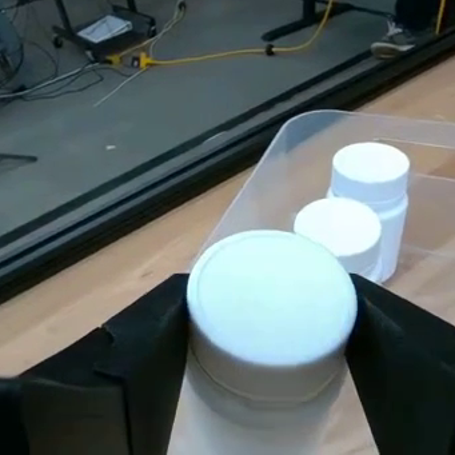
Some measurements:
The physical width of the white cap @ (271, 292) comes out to 34 mm.
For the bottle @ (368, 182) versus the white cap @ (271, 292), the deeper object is the bottle.
